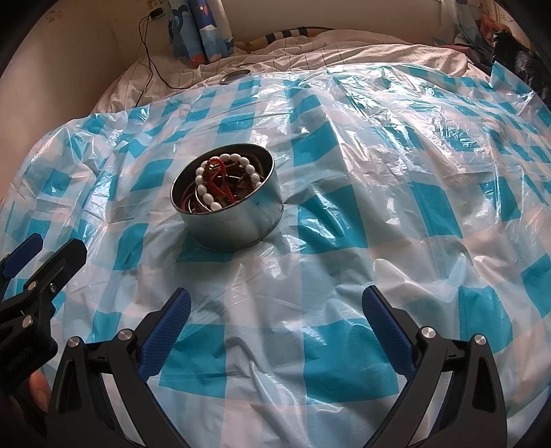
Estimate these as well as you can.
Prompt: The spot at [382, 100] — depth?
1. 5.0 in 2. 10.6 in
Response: 2

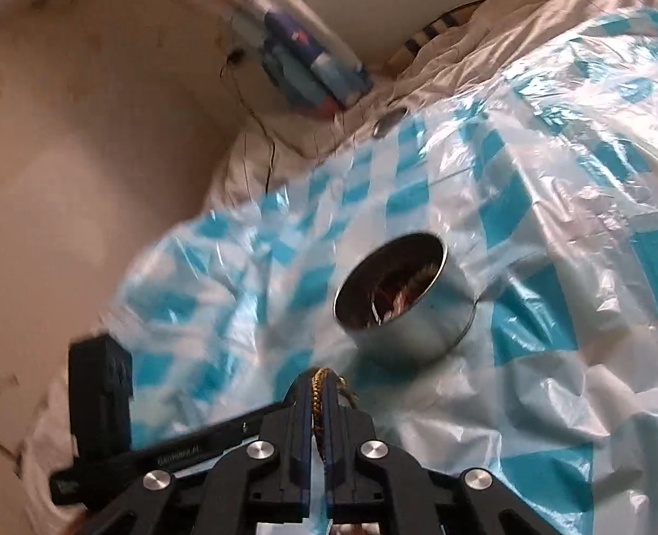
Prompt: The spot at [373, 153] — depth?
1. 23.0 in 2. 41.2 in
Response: 1

